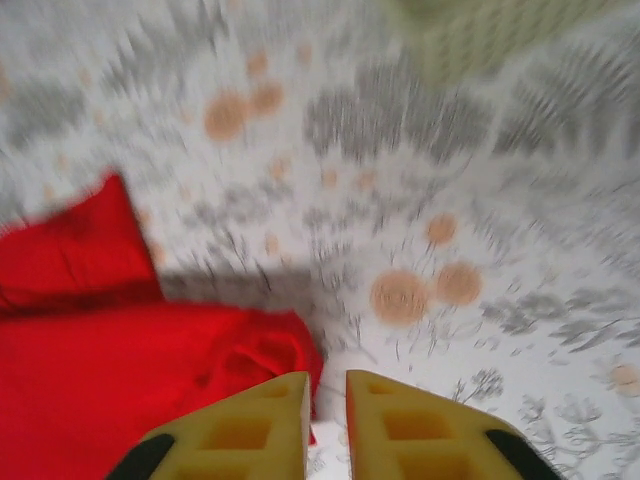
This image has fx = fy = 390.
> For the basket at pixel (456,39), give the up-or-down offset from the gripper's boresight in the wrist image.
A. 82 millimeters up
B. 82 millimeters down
A
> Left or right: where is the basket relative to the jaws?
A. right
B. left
A
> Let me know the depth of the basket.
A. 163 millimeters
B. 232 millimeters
B
